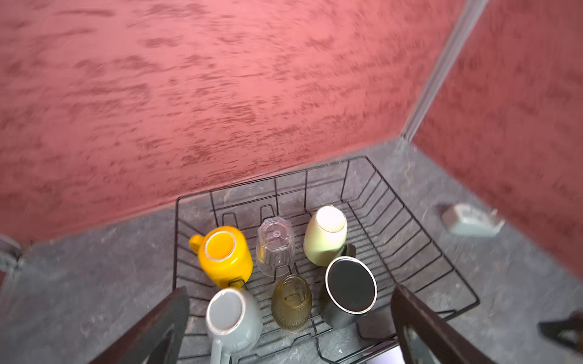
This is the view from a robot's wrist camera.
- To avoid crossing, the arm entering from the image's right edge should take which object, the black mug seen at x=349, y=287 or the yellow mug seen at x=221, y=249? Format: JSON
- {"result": "the black mug"}
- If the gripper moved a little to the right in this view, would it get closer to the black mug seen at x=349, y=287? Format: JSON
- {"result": "yes"}
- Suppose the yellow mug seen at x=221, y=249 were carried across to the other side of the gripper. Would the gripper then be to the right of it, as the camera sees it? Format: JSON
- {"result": "no"}
